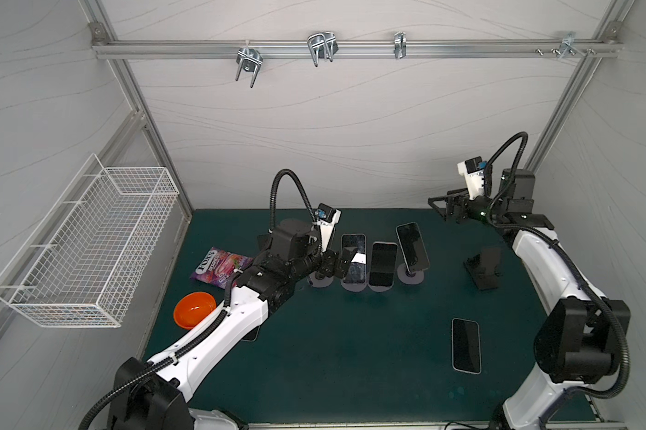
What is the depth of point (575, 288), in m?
0.510
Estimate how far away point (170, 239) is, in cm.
116.6
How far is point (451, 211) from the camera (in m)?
0.785
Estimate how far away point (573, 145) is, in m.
0.950
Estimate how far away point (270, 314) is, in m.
0.571
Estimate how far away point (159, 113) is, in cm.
96.8
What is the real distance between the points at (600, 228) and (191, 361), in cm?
96.6
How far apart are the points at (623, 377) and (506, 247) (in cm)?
29.6
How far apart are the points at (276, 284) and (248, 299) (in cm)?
5.3
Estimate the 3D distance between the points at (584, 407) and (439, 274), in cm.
47.9
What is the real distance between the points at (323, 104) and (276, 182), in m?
0.486
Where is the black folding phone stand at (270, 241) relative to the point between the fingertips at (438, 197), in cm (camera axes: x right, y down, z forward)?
-37.8, 11.5, -27.9
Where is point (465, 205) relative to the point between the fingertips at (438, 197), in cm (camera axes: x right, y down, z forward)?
3.3, 3.2, -9.5
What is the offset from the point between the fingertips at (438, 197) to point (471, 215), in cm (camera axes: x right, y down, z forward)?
4.9, 5.4, -9.0
